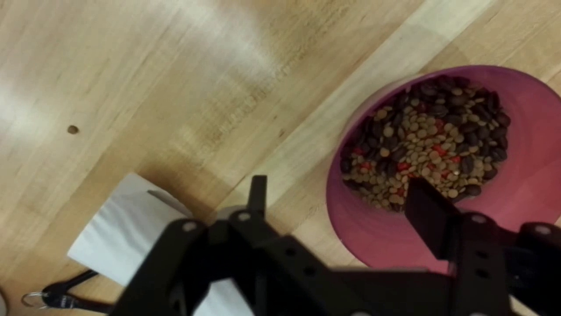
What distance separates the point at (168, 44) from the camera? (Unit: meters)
I'd estimate 0.178 m.
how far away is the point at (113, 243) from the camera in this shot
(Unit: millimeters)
Somewhere near 170 mm.
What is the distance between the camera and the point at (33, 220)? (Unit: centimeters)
23.1 cm.
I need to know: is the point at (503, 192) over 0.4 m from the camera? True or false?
false
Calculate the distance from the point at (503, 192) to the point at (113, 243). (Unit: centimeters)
My estimate is 23.7 cm.
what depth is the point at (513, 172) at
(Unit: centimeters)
20.3 cm.
